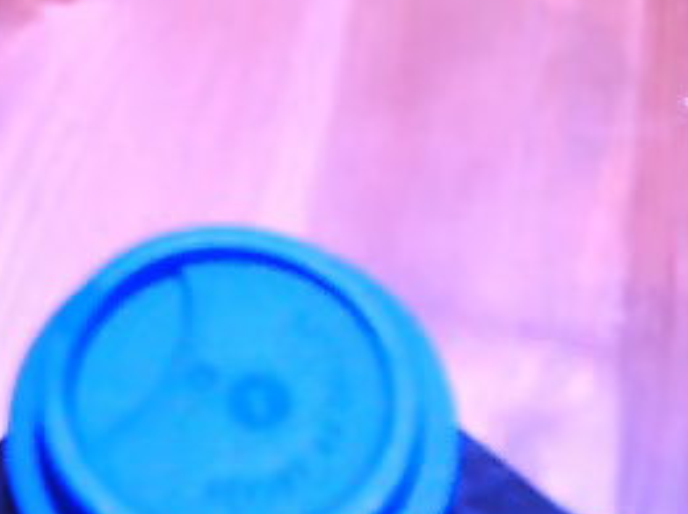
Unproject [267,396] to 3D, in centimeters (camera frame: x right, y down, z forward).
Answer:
(-0.6, 1.1, 9.5)

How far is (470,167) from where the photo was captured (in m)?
0.17

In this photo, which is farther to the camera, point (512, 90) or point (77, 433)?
point (512, 90)

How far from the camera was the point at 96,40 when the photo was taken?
0.17 m

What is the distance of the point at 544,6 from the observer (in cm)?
18.4

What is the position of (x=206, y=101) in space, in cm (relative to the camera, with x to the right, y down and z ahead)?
(-1.9, -2.2, 16.6)

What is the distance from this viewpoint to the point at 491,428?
0.14 metres

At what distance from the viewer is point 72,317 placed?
0.10 m

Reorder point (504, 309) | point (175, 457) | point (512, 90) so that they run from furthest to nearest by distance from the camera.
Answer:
point (512, 90)
point (504, 309)
point (175, 457)

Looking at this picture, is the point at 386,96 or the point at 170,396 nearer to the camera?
the point at 170,396

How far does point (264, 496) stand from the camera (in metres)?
0.09

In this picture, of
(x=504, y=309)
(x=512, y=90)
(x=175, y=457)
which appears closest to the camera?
(x=175, y=457)

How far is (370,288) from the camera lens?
0.336 ft

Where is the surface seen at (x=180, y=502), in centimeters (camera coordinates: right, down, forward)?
(-1.2, 1.8, 8.9)

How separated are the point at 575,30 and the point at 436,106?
1.09 inches

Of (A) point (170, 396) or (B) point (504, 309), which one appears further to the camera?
(B) point (504, 309)

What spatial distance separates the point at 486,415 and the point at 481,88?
0.169 ft

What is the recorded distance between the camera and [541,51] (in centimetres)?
17.9

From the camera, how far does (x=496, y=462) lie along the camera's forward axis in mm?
106

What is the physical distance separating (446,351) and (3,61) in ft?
0.24

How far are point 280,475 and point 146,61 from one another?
3.63 inches
